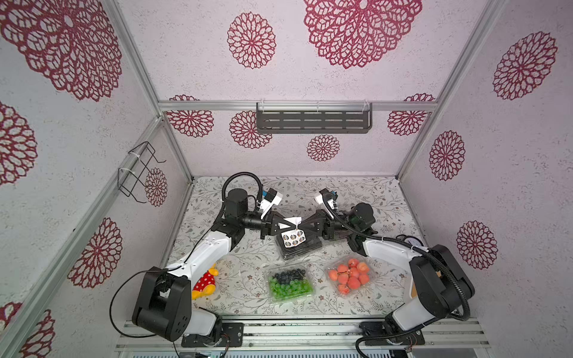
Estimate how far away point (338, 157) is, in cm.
119.5
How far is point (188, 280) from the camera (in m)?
0.439
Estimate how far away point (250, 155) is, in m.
1.174
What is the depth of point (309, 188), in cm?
118.8
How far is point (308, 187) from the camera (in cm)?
119.9
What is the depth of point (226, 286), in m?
0.863
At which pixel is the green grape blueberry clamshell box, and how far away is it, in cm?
(288, 283), 82.4 cm
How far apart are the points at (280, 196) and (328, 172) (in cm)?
69.4
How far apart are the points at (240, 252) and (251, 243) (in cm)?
5.8
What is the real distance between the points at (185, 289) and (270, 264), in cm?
52.1
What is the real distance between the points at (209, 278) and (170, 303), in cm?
42.7
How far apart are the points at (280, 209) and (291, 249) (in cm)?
28.0
